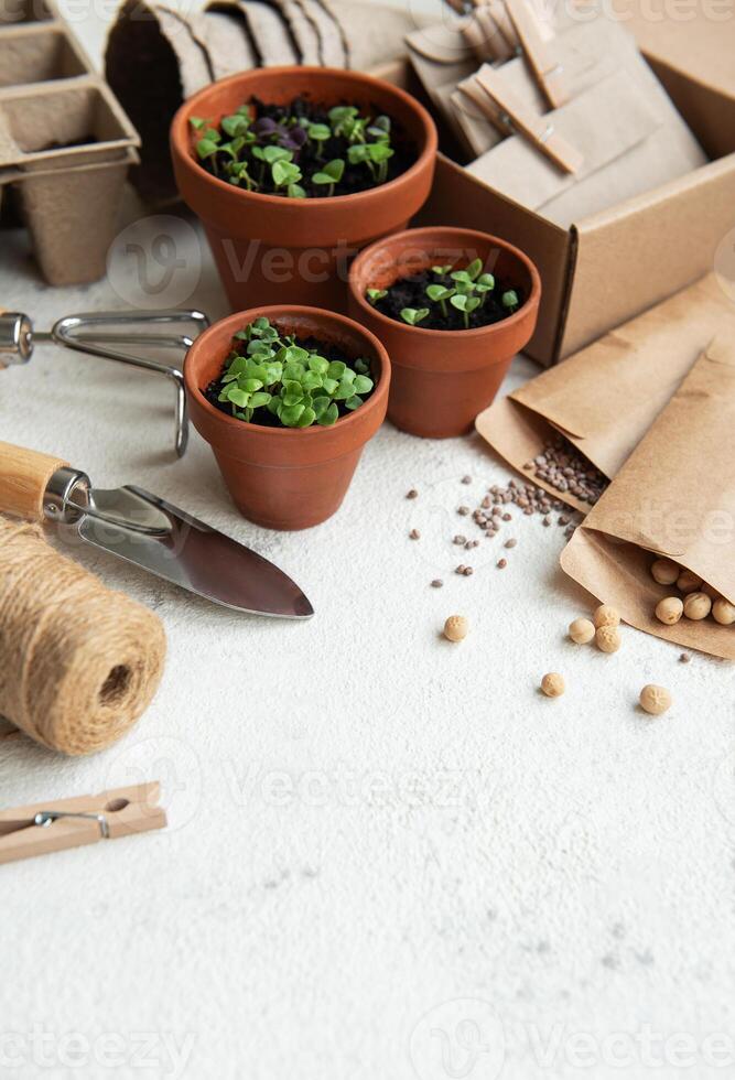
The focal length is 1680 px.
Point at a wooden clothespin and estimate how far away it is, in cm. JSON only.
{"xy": [525, 120], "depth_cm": 77.8}
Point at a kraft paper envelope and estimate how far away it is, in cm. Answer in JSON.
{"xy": [600, 143], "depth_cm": 78.7}
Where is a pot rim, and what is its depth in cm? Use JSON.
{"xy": [312, 201], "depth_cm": 71.8}
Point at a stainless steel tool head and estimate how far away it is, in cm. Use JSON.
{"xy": [190, 553], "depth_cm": 67.5}
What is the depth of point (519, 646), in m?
0.672
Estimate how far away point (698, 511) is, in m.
0.687
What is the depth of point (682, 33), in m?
0.848
